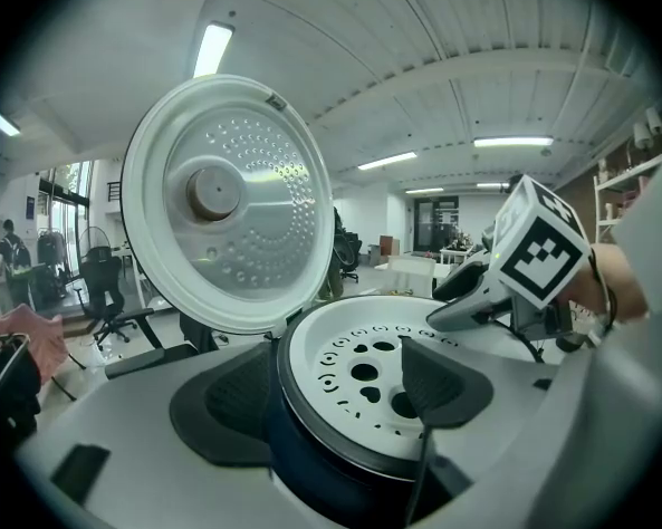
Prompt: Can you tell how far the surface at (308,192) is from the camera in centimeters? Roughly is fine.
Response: Somewhere near 24 cm.

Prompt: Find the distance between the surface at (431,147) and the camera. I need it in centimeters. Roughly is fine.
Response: 270 cm or so.

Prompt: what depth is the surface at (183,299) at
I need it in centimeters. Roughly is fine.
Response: 9 cm, roughly.

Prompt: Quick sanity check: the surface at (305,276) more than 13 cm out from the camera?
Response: yes

